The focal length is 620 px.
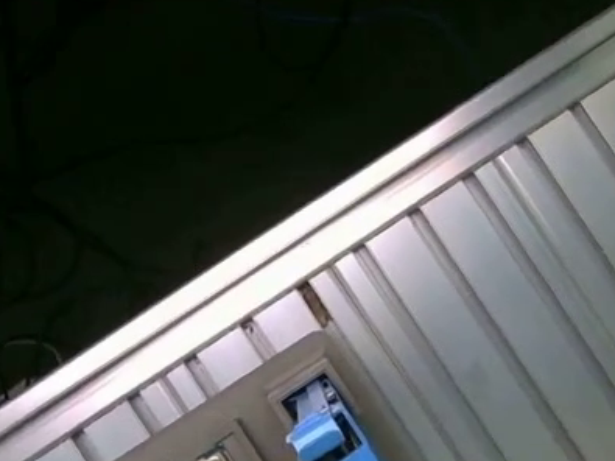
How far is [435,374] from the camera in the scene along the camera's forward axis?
0.362 m

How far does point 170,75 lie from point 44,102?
250 mm

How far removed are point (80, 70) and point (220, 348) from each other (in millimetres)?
1019

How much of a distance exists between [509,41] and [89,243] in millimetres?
921

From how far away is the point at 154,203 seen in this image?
120.0cm

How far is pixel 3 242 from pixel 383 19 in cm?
86.3

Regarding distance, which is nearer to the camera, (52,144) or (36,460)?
(36,460)

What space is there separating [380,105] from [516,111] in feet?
2.867

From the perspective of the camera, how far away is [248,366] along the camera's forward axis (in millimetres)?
357

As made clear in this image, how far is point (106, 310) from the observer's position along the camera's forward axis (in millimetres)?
1177

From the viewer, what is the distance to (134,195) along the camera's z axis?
1201 mm

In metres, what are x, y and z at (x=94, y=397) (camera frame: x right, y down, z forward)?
(-0.126, 0.099, 0.355)

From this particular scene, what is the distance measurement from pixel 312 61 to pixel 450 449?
100.1 cm

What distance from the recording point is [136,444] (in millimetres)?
349

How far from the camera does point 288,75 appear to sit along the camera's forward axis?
1237 mm

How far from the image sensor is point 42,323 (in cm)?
117.5

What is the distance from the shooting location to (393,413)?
359mm

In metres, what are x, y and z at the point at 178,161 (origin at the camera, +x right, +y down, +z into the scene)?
(-0.251, -0.133, 1.210)

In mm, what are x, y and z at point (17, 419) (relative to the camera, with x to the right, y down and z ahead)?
(-170, 111, 350)

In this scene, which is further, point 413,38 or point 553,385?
point 413,38

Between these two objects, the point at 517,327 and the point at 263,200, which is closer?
the point at 517,327
